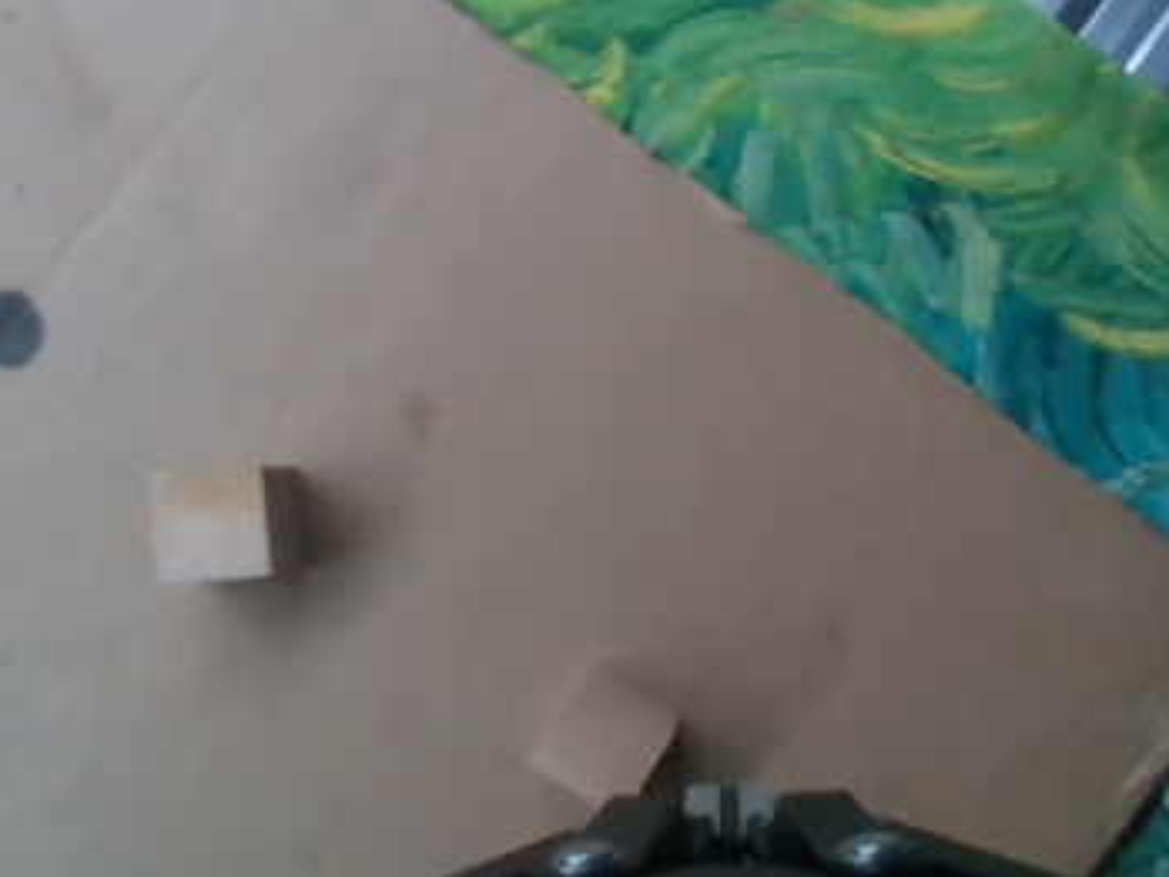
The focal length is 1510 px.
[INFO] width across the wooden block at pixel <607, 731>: 0.029 m
